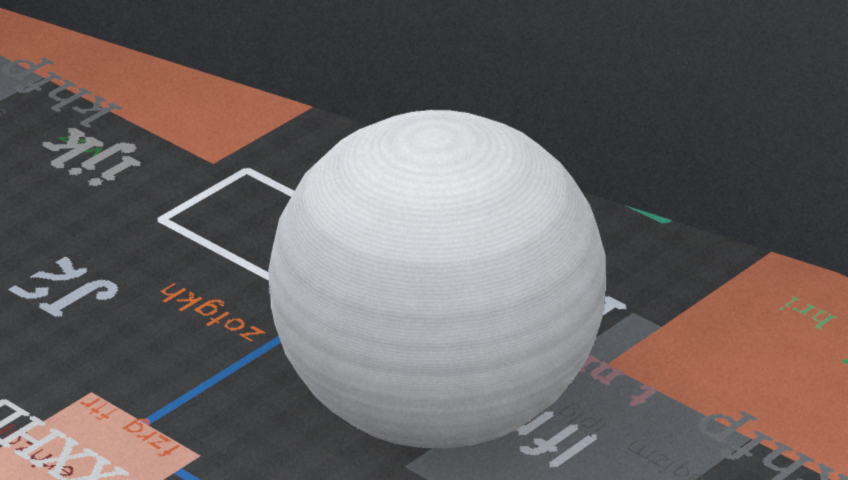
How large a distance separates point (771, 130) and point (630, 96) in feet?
0.112

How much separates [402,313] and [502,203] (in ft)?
0.094

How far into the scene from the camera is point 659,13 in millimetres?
728

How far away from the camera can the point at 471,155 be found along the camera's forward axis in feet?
2.156

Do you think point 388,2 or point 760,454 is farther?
point 388,2

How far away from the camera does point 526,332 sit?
0.653m

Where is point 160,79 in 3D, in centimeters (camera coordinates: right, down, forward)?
(-6.2, -3.8, 80.9)

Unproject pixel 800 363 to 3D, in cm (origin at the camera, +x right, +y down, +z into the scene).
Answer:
(7.8, 2.6, 71.0)

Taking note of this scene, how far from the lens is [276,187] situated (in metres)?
0.770

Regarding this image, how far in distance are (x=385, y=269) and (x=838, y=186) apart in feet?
0.405

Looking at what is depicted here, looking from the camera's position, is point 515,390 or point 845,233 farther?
point 845,233

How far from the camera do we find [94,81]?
80.9 cm

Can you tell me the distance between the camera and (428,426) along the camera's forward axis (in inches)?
26.06

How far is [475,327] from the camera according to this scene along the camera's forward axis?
2.126ft

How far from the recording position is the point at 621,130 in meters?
0.750

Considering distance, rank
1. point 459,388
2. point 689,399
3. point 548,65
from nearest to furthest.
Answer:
point 459,388 < point 689,399 < point 548,65

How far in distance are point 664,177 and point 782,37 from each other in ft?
0.168

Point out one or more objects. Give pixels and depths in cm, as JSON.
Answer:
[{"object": "ball", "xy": [437, 279], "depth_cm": 64.6}]
